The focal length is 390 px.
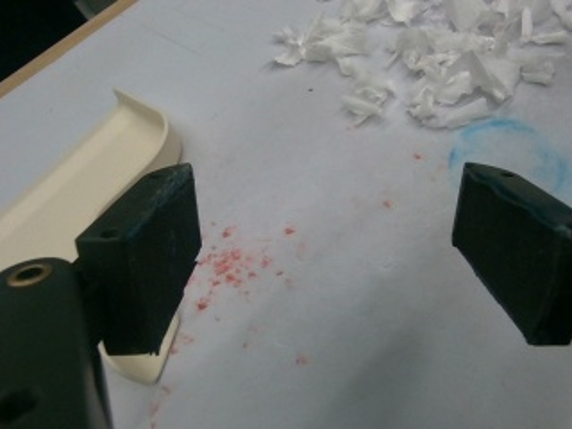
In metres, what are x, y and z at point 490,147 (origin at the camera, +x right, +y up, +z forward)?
(0.092, 0.030, 0.168)

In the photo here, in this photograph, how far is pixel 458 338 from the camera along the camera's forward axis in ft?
0.429

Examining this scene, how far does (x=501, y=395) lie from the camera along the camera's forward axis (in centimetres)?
11.8

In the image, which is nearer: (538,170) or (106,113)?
(538,170)

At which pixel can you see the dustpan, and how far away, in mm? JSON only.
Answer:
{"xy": [63, 202], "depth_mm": 246}

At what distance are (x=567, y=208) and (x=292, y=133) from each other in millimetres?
154

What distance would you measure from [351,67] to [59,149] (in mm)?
213

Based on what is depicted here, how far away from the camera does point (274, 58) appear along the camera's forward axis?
262 mm

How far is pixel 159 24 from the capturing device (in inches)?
13.83

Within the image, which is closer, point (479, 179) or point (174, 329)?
point (479, 179)

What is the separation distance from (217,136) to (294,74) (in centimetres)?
6.3

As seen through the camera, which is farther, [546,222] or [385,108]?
[385,108]

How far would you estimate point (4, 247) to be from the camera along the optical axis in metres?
0.242

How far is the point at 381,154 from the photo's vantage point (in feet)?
0.611

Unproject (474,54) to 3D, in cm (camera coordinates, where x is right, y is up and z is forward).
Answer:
(9.3, 7.9, 18.4)

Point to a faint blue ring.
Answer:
(508, 149)

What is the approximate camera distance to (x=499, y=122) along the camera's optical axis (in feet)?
0.570

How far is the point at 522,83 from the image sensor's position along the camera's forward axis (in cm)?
18.1

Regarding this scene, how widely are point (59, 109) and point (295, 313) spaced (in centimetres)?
27.7
